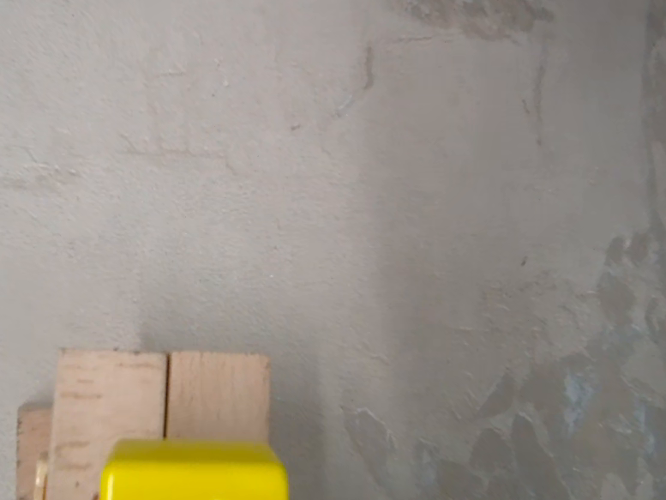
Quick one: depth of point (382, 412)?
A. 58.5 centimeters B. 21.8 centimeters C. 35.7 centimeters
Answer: B. 21.8 centimeters
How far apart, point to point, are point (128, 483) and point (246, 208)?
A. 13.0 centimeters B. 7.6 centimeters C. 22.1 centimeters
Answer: A. 13.0 centimeters
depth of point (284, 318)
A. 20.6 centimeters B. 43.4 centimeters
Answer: A. 20.6 centimeters
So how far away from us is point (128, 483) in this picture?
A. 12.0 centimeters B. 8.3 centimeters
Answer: B. 8.3 centimeters
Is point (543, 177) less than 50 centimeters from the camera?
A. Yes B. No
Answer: A. Yes
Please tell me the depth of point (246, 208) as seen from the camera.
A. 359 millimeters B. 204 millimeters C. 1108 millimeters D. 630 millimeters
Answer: B. 204 millimeters
